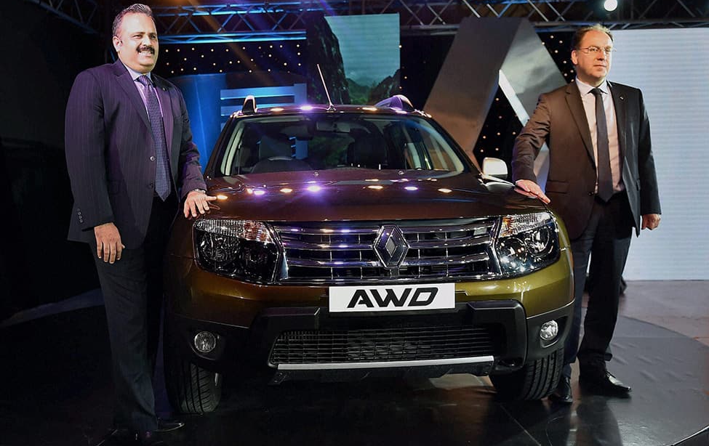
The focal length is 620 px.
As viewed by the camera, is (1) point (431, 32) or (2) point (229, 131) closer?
(2) point (229, 131)

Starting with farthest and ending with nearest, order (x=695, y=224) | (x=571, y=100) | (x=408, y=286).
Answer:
(x=695, y=224) → (x=571, y=100) → (x=408, y=286)

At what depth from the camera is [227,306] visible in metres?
2.00

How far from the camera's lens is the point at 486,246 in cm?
207

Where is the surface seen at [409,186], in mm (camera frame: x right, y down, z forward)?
(202, -136, 2303)

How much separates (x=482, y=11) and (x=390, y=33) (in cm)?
174

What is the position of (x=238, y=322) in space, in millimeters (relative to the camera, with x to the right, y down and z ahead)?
(-371, 318, 1997)

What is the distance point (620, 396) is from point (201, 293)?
1905mm

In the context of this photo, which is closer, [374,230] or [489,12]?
[374,230]

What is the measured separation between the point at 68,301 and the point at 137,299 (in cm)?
389

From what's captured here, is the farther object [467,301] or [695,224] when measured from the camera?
[695,224]

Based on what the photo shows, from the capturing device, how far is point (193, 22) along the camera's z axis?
7556 mm

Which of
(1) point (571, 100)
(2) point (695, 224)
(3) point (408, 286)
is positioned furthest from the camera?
(2) point (695, 224)

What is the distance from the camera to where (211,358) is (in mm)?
2102

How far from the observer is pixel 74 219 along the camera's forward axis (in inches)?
84.7

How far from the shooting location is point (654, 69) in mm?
5987

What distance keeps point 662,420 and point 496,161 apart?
126 centimetres

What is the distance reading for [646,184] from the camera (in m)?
2.89

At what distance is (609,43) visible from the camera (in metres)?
2.75

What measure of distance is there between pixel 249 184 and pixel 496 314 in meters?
1.06

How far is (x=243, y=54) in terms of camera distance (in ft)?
26.2

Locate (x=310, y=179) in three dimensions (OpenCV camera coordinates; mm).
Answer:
(-175, -170, 2452)

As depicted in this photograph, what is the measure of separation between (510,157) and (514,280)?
607 cm
